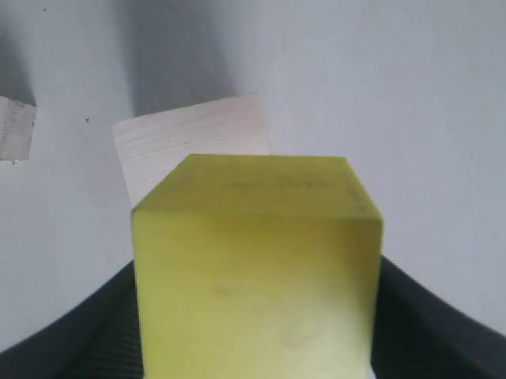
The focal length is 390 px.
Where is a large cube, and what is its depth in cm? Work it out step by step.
Pixel: (258, 248)
Opposite edges: (135, 266), (379, 266)
Size in pixels = 379 - 135 = 244 px
Real size ≈ 5.1 cm
Distance from the camera = focal length * real size / size in pixels = 390 * 5.1 / 244 = 8.2 cm
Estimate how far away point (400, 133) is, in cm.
30.8
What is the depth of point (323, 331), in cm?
7.6
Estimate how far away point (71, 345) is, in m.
0.068
